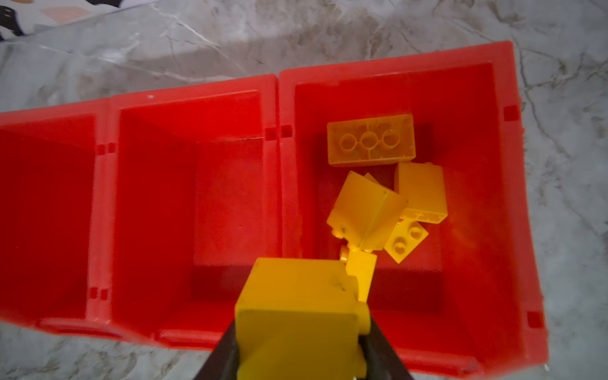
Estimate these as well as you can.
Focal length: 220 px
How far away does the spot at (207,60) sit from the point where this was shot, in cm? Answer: 23.1 cm
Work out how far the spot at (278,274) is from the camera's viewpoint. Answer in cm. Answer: 8.1 cm
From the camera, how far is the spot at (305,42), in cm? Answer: 21.2 cm
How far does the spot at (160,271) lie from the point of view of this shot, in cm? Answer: 17.4 cm
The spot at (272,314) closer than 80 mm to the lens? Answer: yes
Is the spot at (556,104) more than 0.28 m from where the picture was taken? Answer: no
